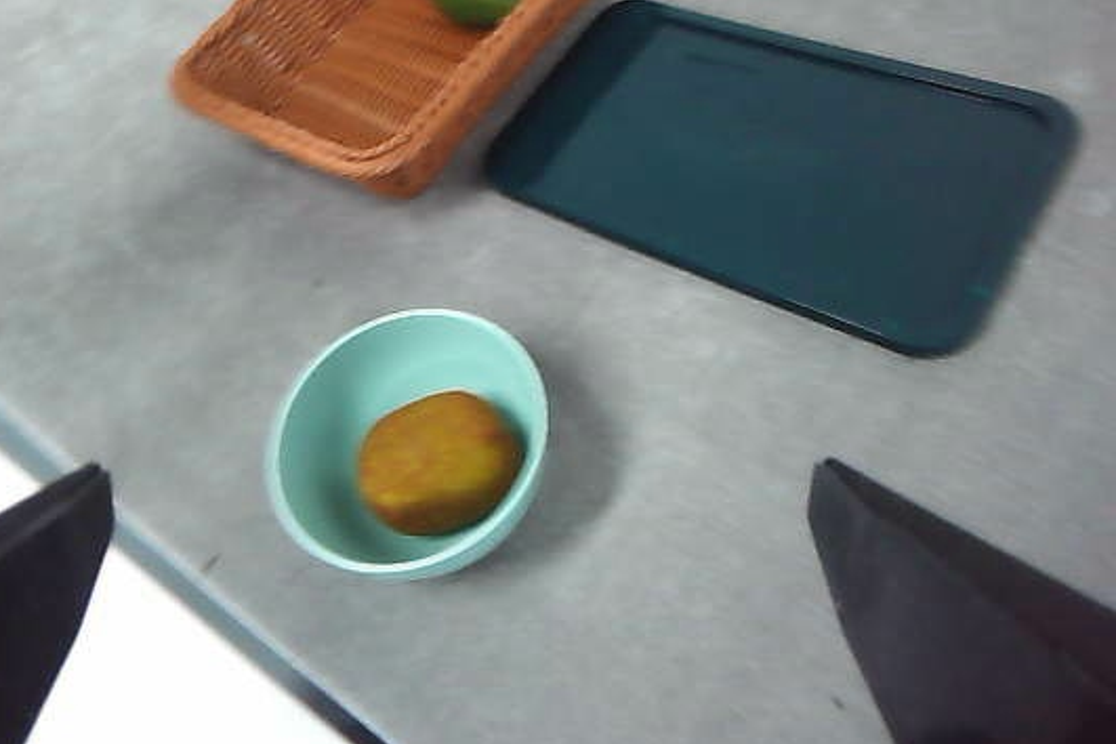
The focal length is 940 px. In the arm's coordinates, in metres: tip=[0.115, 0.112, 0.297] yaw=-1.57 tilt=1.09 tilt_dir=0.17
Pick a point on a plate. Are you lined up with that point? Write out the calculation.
Plate: pixel (782, 164)
Where the gripper would land, going straight down: below the image
Gap right in the image ≈ 0.089 m
Gap up in the image ≈ 0.295 m
Image right, in the arm's axes = (cos(yaw), sin(yaw)) = (cos(-1.57), sin(-1.57)) = (0.001, -1.000)
Image up, in the arm's axes = (-sin(yaw), cos(yaw)) = (1.000, 0.001)
Move = gap right × image right + gap up × image up = 0.089 × (0.001, -1.000) + 0.295 × (1.000, 0.001) = (0.295, -0.089) m
New position = tip + move = (0.115, 0.112) + (0.295, -0.089) = (0.410, 0.023) m
Length of the move = √(0.295² + (-0.089)²) = 0.308 m
Lined up (within 0.02 m)? 0.308 ≥ 0.02, so no
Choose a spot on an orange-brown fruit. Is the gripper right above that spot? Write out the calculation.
Orange-brown fruit: pixel (440, 463)
Where the gripper would land, going straight down: below the image
Gap right in the image ≈ -0.080 m
Gap up in the image ≈ 0.133 m
Image right, in the arm's axes = (cos(yaw), sin(yaw)) = (cos(-1.57), sin(-1.57)) = (0.001, -1.000)
Image up, in the arm's axes = (-sin(yaw), cos(yaw)) = (1.000, 0.001)
Move = gap right × image right + gap up × image up = -0.080 × (0.001, -1.000) + 0.133 × (1.000, 0.001) = (0.133, 0.080) m
New position = tip + move = (0.115, 0.112) + (0.133, 0.080) = (0.248, 0.192) m
Length of the move = √(0.133² + 0.080²) = 0.155 m
Lined up (within 0.02 m)? 0.155 ≥ 0.02, so no
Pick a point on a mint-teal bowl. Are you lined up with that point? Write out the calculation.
Mint-teal bowl: pixel (310, 459)
Where the gripper would land, going straight down: below the image
Gap right in the image ≈ -0.142 m
Gap up in the image ≈ 0.146 m
Image right, in the arm's axes = (cos(yaw), sin(yaw)) = (cos(-1.57), sin(-1.57)) = (0.001, -1.000)
Image up, in the arm's axes = (-sin(yaw), cos(yaw)) = (1.000, 0.001)
Move = gap right × image right + gap up × image up = -0.142 × (0.001, -1.000) + 0.146 × (1.000, 0.001) = (0.146, 0.142) m
New position = tip + move = (0.115, 0.112) + (0.146, 0.142) = (0.261, 0.254) m
Length of the move = √(0.146² + 0.142²) = 0.204 m
Lined up (within 0.02 m)? 0.204 ≥ 0.02, so no
